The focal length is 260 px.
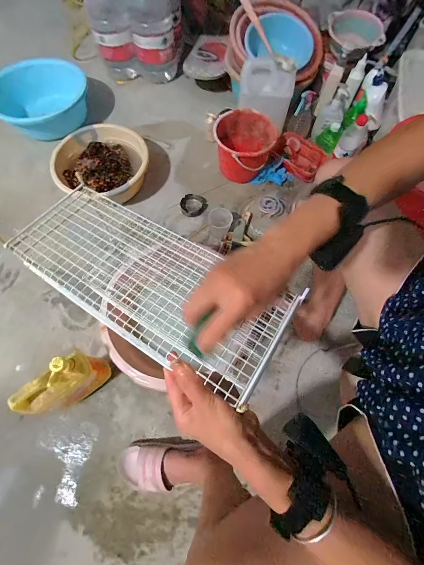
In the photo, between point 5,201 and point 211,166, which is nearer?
point 5,201

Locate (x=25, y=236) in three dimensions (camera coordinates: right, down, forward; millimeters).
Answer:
(-269, -66, 383)

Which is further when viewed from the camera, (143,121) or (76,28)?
(76,28)

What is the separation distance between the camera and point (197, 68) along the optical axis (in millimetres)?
1122

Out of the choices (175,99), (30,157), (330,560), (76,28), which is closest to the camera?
(330,560)

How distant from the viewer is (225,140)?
3.236 ft

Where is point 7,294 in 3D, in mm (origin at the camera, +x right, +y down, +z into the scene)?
(-643, 38, 833)

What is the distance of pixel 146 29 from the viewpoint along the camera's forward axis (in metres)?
1.036

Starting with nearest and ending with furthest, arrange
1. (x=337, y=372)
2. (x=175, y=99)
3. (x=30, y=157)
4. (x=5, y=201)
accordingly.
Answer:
(x=337, y=372), (x=5, y=201), (x=30, y=157), (x=175, y=99)

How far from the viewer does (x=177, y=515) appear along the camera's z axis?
2.047 feet

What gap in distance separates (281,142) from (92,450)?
3.827 ft

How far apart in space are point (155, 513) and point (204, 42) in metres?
1.660

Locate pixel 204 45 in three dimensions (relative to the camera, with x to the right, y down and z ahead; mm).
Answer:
(-31, -1020, 1135)

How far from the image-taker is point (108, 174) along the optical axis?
92.1cm

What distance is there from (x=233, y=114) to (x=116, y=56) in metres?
0.628

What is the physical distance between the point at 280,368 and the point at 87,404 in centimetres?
54.1

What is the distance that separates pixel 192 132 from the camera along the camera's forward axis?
3.462 feet

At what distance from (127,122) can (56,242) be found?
109.9 centimetres

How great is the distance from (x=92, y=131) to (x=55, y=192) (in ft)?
0.864

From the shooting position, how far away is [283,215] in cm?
93.0

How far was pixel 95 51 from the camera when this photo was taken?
1.156m

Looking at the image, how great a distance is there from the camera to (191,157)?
1025mm

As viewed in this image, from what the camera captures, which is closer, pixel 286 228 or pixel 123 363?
pixel 286 228
